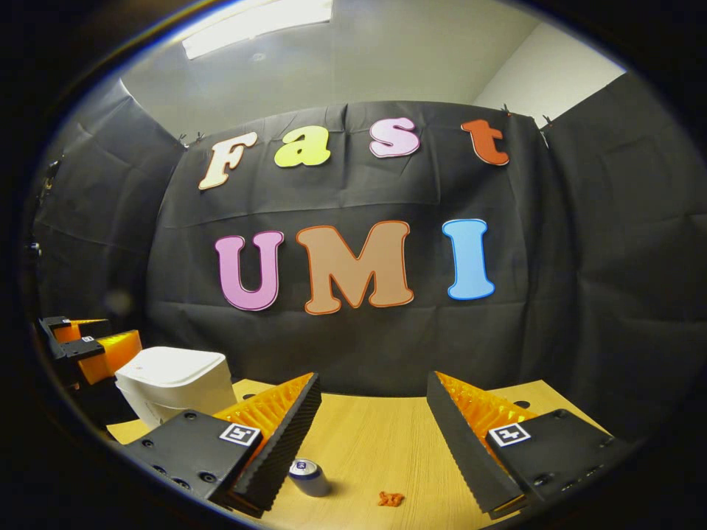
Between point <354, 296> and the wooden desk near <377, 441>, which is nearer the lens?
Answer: The wooden desk near <377, 441>.
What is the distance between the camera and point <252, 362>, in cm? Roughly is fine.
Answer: 74 cm.
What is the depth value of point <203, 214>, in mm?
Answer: 800 mm.
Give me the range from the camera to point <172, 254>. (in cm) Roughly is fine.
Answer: 77 cm.
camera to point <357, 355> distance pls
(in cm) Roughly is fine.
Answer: 69 cm.
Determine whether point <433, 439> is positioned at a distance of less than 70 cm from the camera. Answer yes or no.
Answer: Yes.
